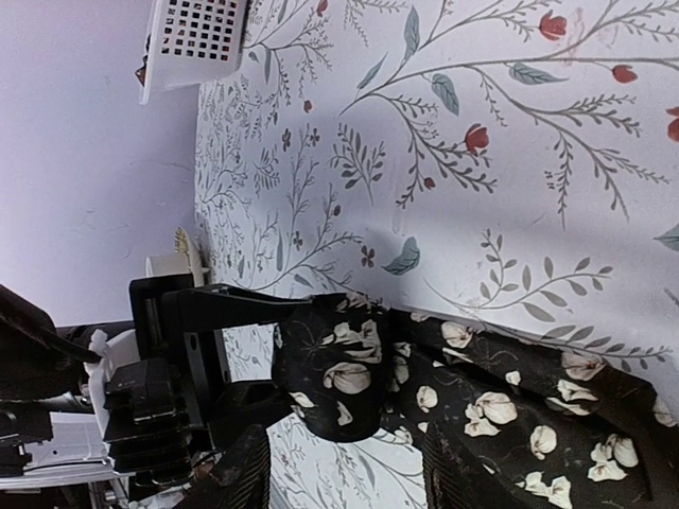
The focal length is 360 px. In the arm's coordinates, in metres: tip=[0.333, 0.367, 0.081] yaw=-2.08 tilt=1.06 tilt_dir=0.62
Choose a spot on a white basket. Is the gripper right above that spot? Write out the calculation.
White basket: at (194, 42)
Where the gripper would land: (479, 381)
Gap right in the image ≈ -0.272 m
Gap up in the image ≈ 0.258 m
Image right, in the arm's axes = (cos(yaw), sin(yaw)) = (cos(-2.08), sin(-2.08)) = (-0.487, -0.873)
Image up, in the arm's axes = (-sin(yaw), cos(yaw)) = (0.873, -0.487)
Move = gap right × image right + gap up × image up = -0.272 × (-0.487, -0.873) + 0.258 × (0.873, -0.487) = (0.358, 0.112) m
Target = tip + move = (0.333, 0.367) + (0.358, 0.112) = (0.691, 0.479) m
Distance to move = √(0.358² + 0.112²) = 0.375 m
Lined up (within 0.02 m)? 0.375 ≥ 0.02, so no
